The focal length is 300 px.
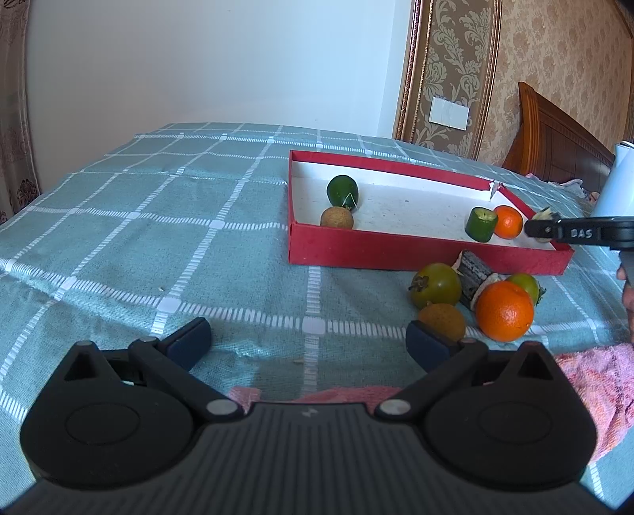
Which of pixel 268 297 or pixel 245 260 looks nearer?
pixel 268 297

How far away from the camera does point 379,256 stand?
20.7 centimetres

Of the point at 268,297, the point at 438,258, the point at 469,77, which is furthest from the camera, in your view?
the point at 469,77

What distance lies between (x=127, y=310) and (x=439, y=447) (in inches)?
6.83

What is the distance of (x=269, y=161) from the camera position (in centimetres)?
40.5

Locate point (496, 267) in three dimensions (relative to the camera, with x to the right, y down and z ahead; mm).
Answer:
(166, 15, 223)

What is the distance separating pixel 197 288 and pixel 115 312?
0.057 metres

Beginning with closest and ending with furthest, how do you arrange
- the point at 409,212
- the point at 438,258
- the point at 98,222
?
the point at 438,258 → the point at 98,222 → the point at 409,212

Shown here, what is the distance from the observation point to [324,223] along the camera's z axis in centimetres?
23.5

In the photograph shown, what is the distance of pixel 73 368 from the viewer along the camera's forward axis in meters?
0.065

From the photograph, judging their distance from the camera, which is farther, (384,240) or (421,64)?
(421,64)

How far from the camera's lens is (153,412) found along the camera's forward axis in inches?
2.07

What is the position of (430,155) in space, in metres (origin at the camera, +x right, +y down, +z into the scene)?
(0.270, -0.211, 0.595)

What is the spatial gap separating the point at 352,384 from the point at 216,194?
23.8cm

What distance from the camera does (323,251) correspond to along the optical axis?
0.668 ft

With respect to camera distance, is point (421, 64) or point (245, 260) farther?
point (421, 64)

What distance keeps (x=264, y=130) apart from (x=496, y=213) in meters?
0.479

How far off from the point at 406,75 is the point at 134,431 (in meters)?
0.946

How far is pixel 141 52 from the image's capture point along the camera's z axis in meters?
0.594

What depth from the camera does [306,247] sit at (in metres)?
0.202

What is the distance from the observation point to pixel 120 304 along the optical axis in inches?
6.10

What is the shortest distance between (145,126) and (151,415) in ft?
2.955

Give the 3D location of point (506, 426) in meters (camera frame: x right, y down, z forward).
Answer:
(0.043, 0.038, 0.044)
